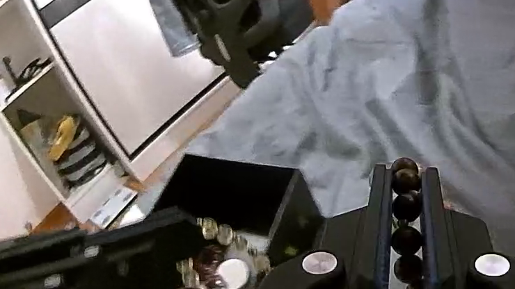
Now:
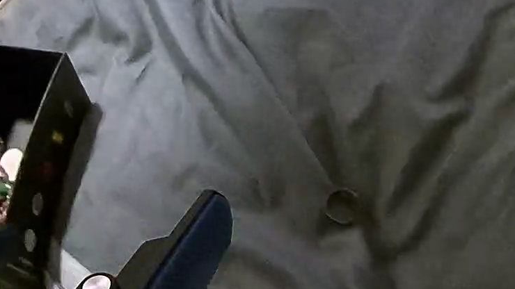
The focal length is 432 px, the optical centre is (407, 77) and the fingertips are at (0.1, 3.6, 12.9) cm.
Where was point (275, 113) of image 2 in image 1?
out of view
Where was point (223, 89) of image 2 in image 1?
[482, 199]
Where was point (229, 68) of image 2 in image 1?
[481, 175]
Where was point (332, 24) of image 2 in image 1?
out of view
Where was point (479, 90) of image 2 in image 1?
out of view
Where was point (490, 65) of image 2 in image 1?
out of view
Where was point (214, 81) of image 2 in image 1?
[471, 191]
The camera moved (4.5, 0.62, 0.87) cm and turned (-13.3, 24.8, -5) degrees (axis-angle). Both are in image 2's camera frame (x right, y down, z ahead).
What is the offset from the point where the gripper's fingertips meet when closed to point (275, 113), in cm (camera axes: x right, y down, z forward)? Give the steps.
Match in image 1: out of view, so can't triangulate
Depth by eye ~ 24.8 cm
Right of the camera ~ -7.9 cm
Down from the camera ~ 2.1 cm
From the fingertips = (right, down, depth) - fingertips = (-7.9, 2.1, 24.8) - (0.1, 3.6, 12.9) = (-8.0, -1.5, 11.9) cm
Would the fingertips close on that exact spot? no
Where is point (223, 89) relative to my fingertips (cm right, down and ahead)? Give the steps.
Match in image 1: (482, 199)
Lens distortion: too large to triangulate
Depth by eye ~ 25.9 cm
Right of the camera ~ -11.9 cm
Down from the camera ~ 0.8 cm
From the fingertips = (right, down, depth) - fingertips = (-11.9, 0.8, 25.9) - (0.1, 3.6, 12.9) = (-12.0, -2.8, 13.0) cm
Would the fingertips close on that exact spot? no
